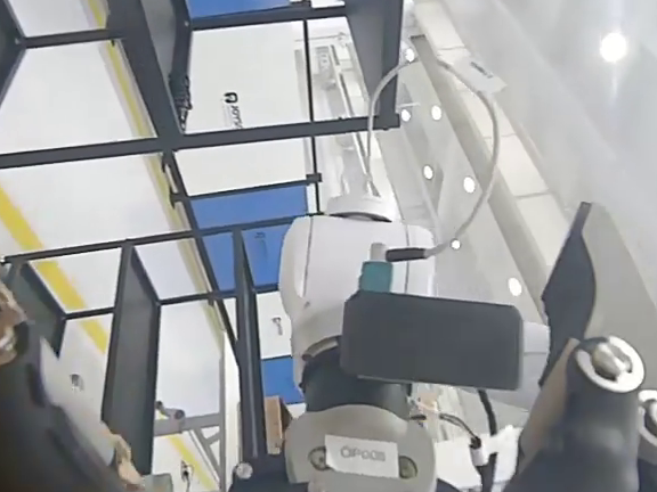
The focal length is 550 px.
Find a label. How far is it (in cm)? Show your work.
Position in the image: (353, 456)
Edges: (327, 452), (398, 460)
Apparent size = √((398 − 327)² + (460 − 452)²) = 71 px
Real size ≈ 3.3 cm
Depth = focal length × real size ÷ apparent size = 550 × 3.3 ÷ 71 = 25.6 cm
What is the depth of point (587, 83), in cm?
528.1
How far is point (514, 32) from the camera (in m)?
5.778
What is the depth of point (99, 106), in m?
2.929
